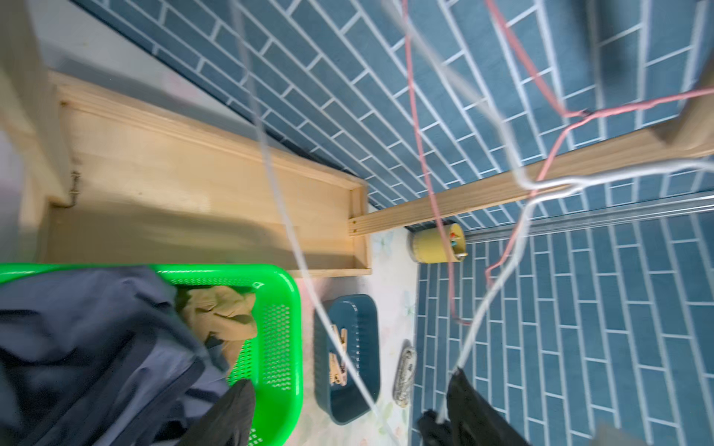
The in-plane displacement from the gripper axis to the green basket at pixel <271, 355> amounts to 136 millimeters left and 283 millimeters down.
